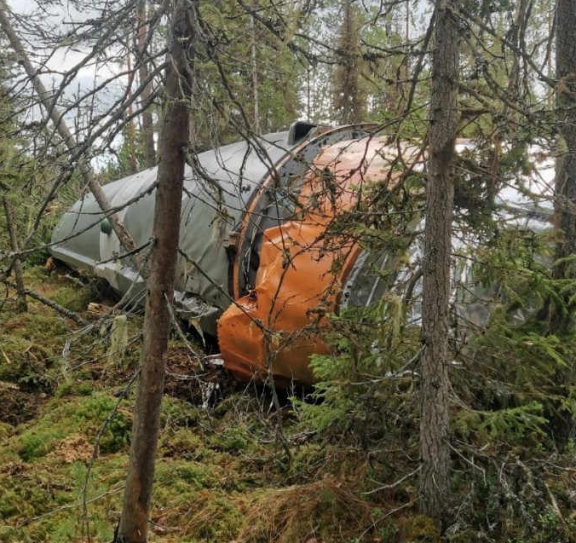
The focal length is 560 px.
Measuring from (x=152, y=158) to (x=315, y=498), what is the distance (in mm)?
16244

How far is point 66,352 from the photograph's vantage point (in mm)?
3160

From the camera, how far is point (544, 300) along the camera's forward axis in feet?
14.5

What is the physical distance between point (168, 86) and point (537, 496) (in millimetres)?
3578

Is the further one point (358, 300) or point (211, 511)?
point (358, 300)

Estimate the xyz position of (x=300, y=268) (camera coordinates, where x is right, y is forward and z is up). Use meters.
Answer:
(0.14, 6.27, 0.04)

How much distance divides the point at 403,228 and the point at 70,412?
4.37 meters

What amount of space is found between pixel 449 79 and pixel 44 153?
2.55m

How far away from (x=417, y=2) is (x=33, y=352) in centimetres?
706

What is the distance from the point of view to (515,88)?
405cm

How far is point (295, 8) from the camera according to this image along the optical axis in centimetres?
309

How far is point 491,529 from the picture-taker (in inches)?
149

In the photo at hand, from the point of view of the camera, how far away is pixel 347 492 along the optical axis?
4352 mm

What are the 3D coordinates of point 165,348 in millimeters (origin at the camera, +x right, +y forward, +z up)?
(-775, 3507, -486)

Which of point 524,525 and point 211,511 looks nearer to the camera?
point 524,525

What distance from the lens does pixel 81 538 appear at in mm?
4118

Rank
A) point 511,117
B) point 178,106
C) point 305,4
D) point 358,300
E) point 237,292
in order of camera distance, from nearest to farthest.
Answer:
1. point 178,106
2. point 305,4
3. point 511,117
4. point 358,300
5. point 237,292

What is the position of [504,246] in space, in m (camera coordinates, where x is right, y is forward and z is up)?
(1.64, 4.25, 0.19)

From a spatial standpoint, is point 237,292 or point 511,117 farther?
point 237,292

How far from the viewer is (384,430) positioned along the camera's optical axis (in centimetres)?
458

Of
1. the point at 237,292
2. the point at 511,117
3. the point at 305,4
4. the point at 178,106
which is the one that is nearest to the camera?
the point at 178,106

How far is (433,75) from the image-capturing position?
3637 millimetres

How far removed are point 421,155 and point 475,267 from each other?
99cm
